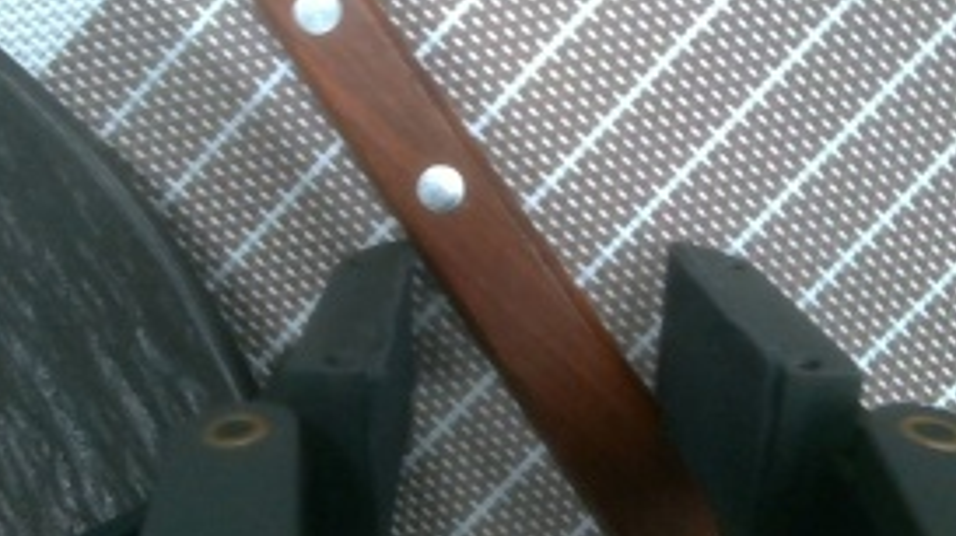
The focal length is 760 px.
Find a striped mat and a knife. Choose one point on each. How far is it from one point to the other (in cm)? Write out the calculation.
Striped mat: pixel (849, 75), depth ≈ 10.4 cm
Knife: pixel (481, 250), depth ≈ 9.4 cm
Difference in the image plane ≈ 5.6 cm
Depth difference = 10.4 - 9.4 = 1.0 cm
Total distance = √(difference in the image plane² + depth difference²) = √(5.6² + 1.0²) = 5.7 cm
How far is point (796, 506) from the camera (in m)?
0.07
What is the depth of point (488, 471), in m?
0.11
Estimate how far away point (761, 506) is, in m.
0.07
